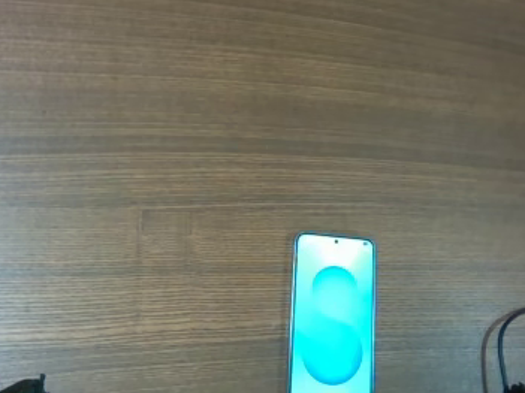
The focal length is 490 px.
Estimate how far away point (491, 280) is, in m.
0.45
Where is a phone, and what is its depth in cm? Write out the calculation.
Position in the image: (334, 266)
Opposite edges: (290, 325), (372, 327)
Span in the image = √((372 - 290)² + (327 - 325)²) = 82 px
True span ≈ 6.9 cm
Depth = focal length × true span / span in the image = 490 × 6.9 / 82 = 41.2 cm
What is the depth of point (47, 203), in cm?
36.0
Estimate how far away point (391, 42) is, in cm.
47.0
